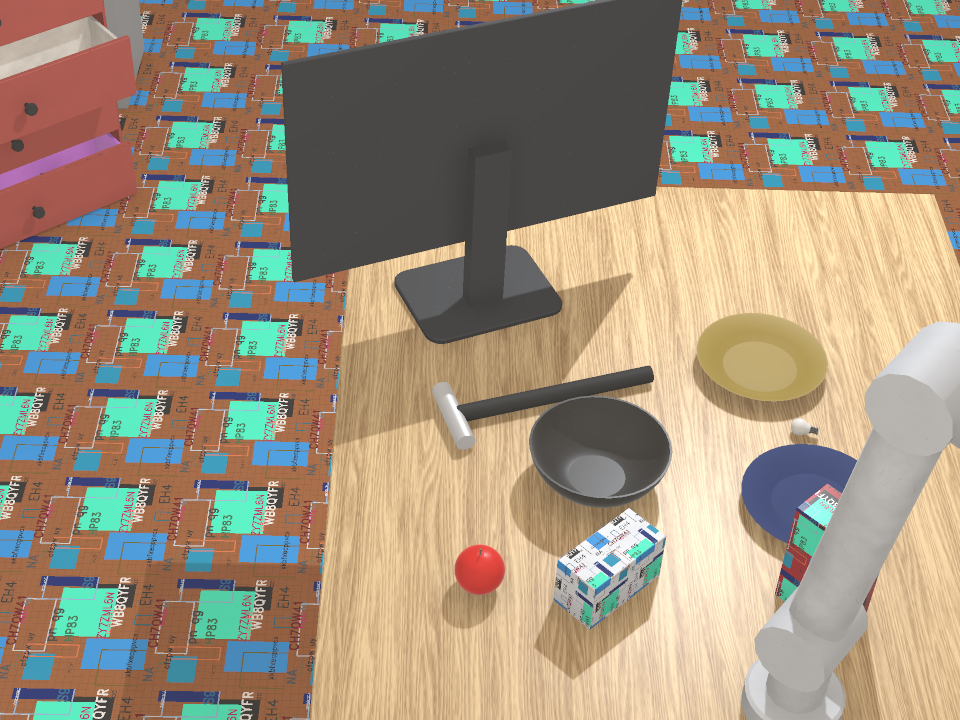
Give me the range from the camera to the plate at [762, 357].
2.36 meters
Give me the range from the camera to the monitor at [474, 150].
2.24 meters
Give me the range from the camera to the bulb at [802, 427].
2.24 meters
Give me the range from the camera to the surface at [454, 226].
2.33 meters
